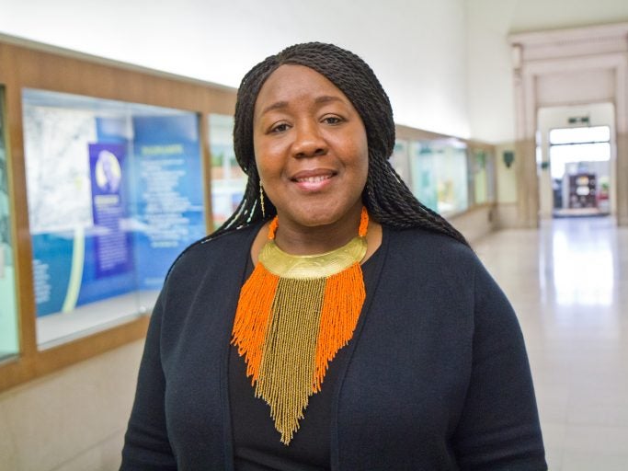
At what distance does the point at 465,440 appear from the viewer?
1.71 m

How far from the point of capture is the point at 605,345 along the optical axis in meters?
7.47

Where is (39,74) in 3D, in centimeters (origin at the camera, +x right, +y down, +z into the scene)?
(-141, -82, 406)

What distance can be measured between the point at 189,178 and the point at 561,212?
102 ft

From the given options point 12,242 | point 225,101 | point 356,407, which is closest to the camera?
point 356,407

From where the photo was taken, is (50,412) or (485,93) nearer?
(50,412)

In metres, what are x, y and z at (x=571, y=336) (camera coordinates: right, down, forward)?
(2.60, 1.02, 7.93)

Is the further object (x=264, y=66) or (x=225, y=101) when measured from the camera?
(x=225, y=101)

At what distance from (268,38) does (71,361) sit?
492cm

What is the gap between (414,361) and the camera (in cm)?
165

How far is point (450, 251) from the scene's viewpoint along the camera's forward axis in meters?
1.78

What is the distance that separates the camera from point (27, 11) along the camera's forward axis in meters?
4.61

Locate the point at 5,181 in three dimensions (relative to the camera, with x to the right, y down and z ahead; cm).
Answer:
(-153, -27, 394)

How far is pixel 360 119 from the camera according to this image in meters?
1.80

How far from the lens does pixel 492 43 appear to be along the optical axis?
83.8ft

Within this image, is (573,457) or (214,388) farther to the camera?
(573,457)

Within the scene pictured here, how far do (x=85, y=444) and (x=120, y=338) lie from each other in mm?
647

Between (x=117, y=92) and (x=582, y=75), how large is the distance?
78.2 ft

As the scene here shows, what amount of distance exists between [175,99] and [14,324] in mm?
2001

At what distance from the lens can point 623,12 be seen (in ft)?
78.4

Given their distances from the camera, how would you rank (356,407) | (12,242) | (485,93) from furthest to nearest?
1. (485,93)
2. (12,242)
3. (356,407)

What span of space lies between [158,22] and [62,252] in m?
2.40

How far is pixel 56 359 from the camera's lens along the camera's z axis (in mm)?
4161
